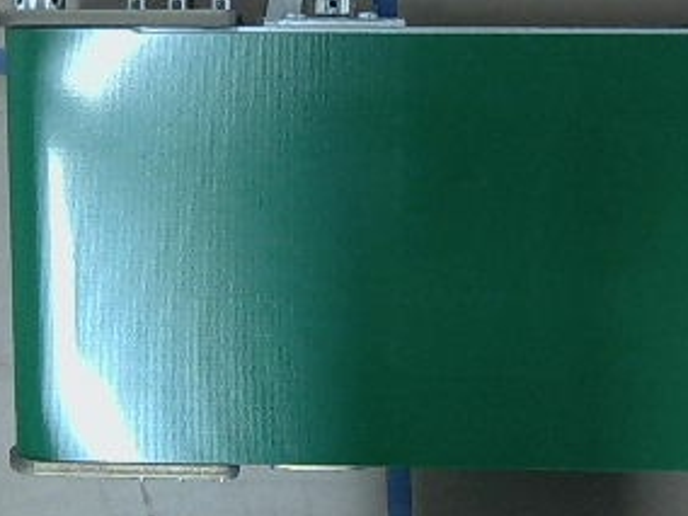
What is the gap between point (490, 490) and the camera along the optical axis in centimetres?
47.0

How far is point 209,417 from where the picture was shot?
0.389 meters

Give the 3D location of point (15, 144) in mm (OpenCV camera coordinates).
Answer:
(-112, -39, 376)

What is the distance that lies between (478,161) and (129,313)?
130 mm

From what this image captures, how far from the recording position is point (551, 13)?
0.437 m

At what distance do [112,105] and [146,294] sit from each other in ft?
0.214

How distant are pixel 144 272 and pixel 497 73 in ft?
0.449

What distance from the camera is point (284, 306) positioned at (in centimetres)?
38.4

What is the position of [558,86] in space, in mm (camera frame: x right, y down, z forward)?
(71, -57, 373)

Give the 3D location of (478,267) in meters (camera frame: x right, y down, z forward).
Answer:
(0.045, 0.003, 0.382)

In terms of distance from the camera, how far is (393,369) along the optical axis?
0.387 meters

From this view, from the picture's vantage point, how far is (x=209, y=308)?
384mm

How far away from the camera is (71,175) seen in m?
0.376

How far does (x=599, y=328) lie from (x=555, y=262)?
0.089 ft

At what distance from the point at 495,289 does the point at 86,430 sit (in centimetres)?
14.9

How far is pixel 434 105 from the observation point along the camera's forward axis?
37.4 cm

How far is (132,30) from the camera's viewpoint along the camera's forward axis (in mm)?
369

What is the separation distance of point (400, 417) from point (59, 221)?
135 millimetres
